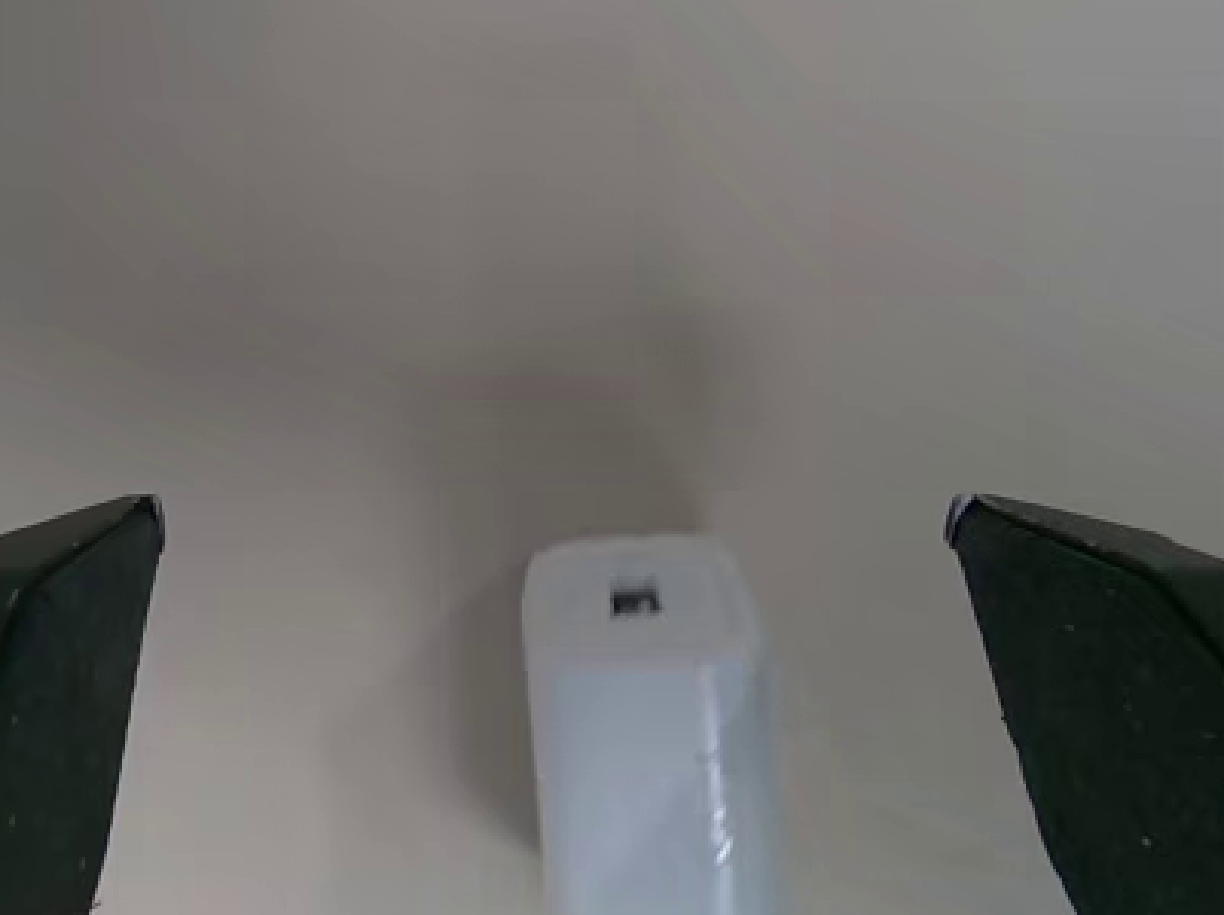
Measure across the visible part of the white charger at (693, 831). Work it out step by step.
Actual span: about 2.2 cm
Opposite edges: (542, 844), (776, 824)
Apparent span = sqrt((776 - 542)^2 + (844 - 824)^2) = 235 px
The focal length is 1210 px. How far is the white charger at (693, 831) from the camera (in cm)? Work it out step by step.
Distance from the camera = focal length * actual span / apparent span = 1210 * 2.2 / 235 = 11.3 cm
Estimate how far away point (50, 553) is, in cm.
8.1
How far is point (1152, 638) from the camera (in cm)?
7.5
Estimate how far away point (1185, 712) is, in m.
0.072
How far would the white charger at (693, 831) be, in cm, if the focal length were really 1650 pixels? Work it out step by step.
Distance from the camera = focal length * actual span / apparent span = 1650 * 2.2 / 235 = 15.4 cm
